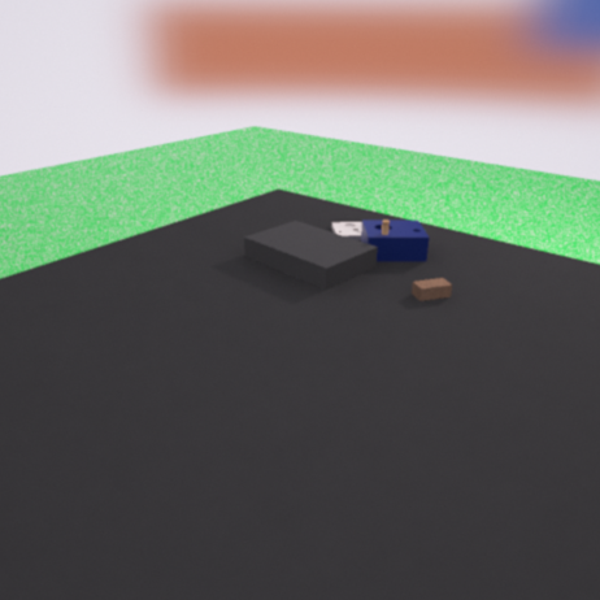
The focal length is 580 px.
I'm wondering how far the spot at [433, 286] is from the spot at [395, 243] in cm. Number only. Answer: 16.2
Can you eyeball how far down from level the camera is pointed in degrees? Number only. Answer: 27
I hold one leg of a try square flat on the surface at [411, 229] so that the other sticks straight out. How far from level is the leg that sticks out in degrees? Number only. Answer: 90
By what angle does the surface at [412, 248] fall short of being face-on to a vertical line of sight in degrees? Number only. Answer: 90
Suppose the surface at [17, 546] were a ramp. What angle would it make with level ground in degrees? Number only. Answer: 0
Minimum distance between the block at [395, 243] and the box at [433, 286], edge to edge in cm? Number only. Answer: 12.3
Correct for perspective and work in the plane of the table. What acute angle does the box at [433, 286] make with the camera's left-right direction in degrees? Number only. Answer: 17
